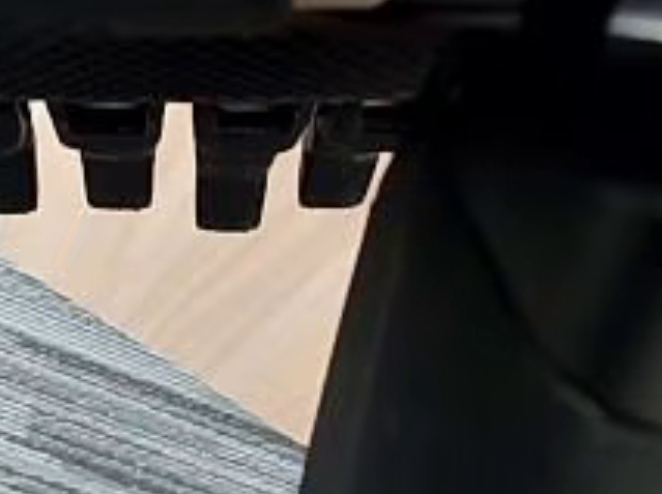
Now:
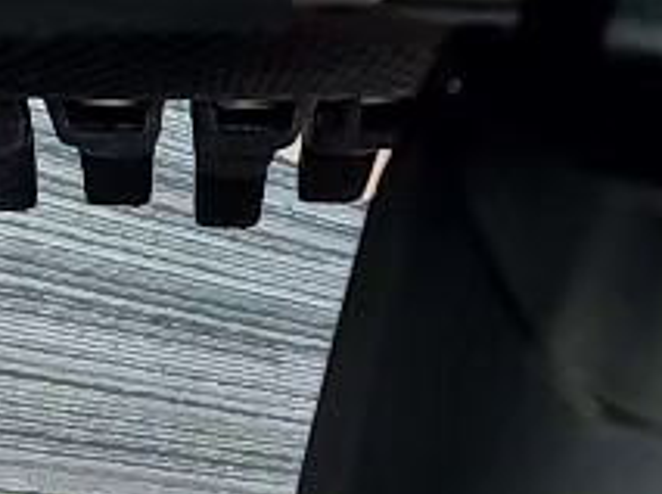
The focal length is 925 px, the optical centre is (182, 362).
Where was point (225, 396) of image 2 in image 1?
out of view
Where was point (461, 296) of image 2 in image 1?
on the gripper
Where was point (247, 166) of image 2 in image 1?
on the gripper
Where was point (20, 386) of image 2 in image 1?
out of view
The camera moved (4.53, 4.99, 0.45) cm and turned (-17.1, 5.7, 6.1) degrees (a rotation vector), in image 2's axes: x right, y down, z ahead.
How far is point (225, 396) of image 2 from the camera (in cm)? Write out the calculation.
Same point in image 1: out of view, so can't triangulate
Estimated depth ≈ 55.6 cm
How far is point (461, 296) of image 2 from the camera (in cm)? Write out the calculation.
Same point in image 1: it moves with the camera, so can't triangulate
Estimated depth ≈ 5.1 cm
